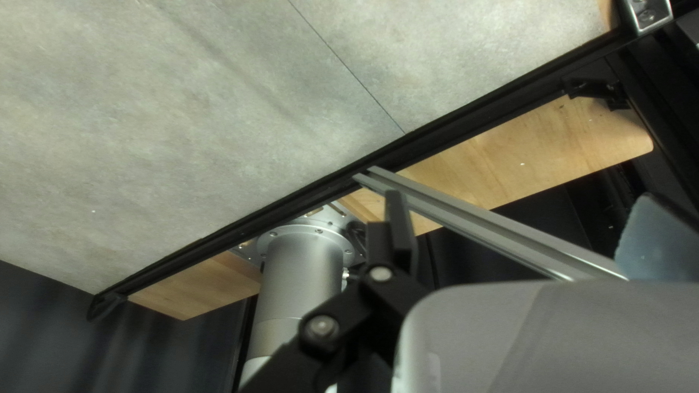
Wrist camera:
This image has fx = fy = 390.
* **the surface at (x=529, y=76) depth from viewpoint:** 30 centimetres.
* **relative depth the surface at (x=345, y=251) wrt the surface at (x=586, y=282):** 5 centimetres.
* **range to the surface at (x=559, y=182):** 40 centimetres.
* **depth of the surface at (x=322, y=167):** 39 centimetres.
